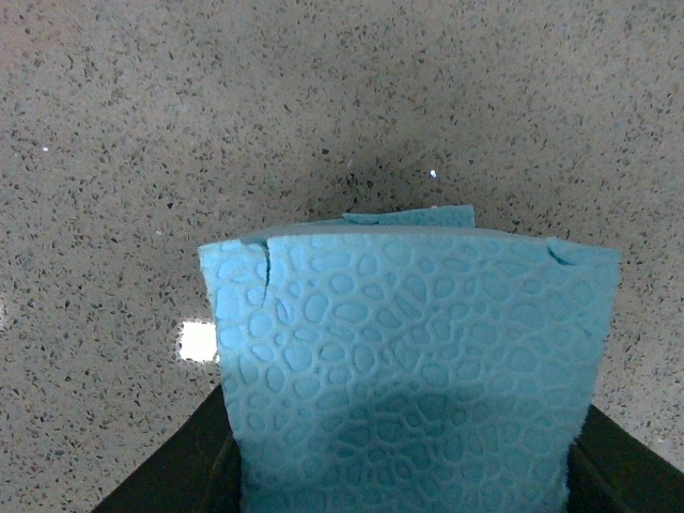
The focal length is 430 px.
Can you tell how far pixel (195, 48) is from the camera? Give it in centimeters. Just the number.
18.1
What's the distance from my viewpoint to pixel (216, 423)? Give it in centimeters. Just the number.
6.7
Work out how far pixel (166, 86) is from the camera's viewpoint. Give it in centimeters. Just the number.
18.1
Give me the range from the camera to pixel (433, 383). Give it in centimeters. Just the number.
6.4
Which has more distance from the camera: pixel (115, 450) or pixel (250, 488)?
pixel (115, 450)
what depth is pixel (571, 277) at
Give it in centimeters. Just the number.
6.4
